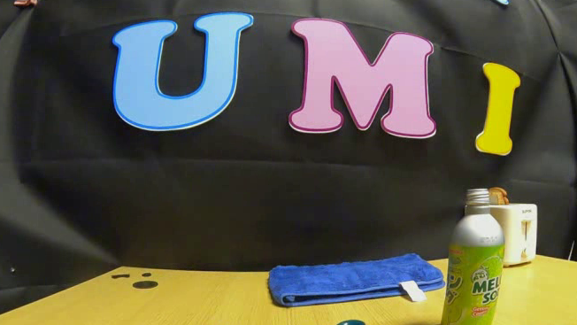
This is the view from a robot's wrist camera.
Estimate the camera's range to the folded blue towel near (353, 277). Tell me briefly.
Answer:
The folded blue towel near (353, 277) sits about 47.5 cm away.
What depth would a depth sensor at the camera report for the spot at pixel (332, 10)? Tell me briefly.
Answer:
Roughly 62.8 cm from the viewpoint.
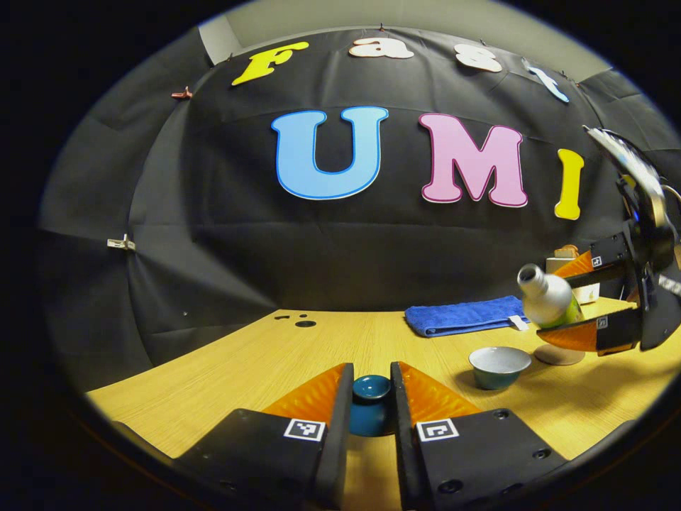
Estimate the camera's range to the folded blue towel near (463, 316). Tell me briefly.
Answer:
The folded blue towel near (463, 316) sits about 45.7 cm away.
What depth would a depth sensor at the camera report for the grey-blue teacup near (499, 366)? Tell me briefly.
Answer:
Roughly 20.1 cm from the viewpoint.
